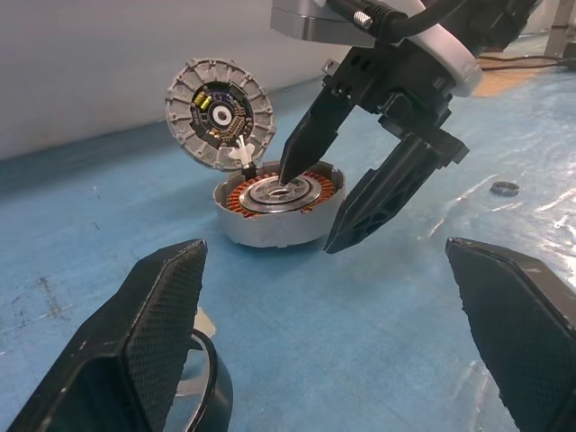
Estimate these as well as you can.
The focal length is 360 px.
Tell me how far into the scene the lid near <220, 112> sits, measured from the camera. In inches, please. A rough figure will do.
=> Roughly 11in.
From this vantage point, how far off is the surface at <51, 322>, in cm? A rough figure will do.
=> 21cm.
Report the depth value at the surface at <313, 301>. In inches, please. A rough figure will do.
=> Its depth is about 8in.
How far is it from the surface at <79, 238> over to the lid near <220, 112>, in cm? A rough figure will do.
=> roughly 16cm
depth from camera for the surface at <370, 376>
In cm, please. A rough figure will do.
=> I'd estimate 16cm.
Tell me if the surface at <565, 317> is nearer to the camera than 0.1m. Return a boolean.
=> true
